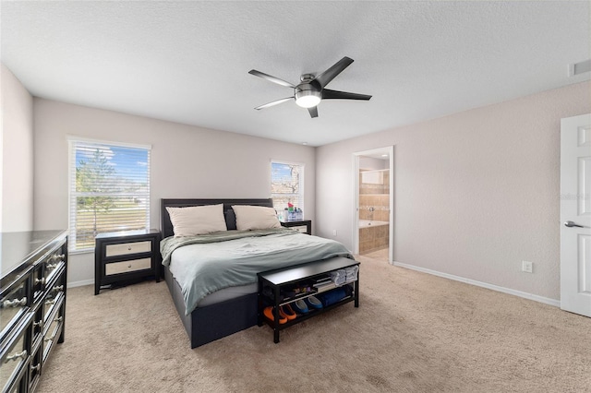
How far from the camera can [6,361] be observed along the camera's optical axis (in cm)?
102

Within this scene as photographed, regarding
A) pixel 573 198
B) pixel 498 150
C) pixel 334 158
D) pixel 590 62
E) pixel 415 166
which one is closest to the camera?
pixel 590 62

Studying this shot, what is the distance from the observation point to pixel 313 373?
1.66 metres

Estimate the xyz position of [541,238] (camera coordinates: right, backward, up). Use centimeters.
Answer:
(289, -279, -49)

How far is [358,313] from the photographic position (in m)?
2.48

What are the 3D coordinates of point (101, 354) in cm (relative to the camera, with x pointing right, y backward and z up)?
(-151, -185, -123)

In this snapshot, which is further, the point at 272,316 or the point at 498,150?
the point at 498,150

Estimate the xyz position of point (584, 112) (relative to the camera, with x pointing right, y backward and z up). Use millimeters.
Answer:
(3065, -2531, 898)

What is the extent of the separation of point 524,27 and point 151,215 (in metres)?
4.61

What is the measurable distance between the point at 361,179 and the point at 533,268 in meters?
3.57

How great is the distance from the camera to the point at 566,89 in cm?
262

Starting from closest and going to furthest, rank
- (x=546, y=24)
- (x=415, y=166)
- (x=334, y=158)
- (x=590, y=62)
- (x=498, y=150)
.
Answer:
(x=546, y=24), (x=590, y=62), (x=498, y=150), (x=415, y=166), (x=334, y=158)

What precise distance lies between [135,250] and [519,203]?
496 cm

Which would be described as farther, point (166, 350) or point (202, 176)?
point (202, 176)

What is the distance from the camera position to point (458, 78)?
8.09 feet

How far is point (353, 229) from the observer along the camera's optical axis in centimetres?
493

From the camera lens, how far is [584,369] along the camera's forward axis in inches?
67.4

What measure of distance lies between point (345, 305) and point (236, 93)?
2.74 metres

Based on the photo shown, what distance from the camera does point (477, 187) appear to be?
3.27 meters

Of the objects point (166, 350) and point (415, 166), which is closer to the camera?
point (166, 350)

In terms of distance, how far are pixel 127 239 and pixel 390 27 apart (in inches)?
143

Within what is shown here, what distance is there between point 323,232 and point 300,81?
387 centimetres

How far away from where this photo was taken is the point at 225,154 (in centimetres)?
441
